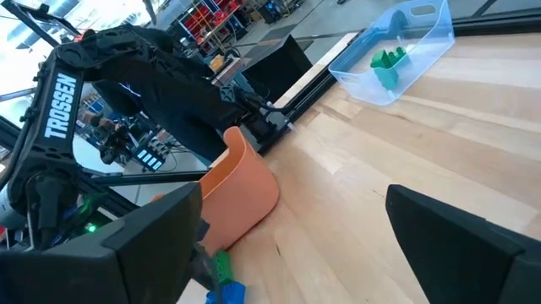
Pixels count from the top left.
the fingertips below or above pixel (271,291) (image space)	above
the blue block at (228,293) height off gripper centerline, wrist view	down: 28.1 cm
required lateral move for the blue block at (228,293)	left
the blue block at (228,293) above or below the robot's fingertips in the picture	below
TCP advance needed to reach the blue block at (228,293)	20.2 cm
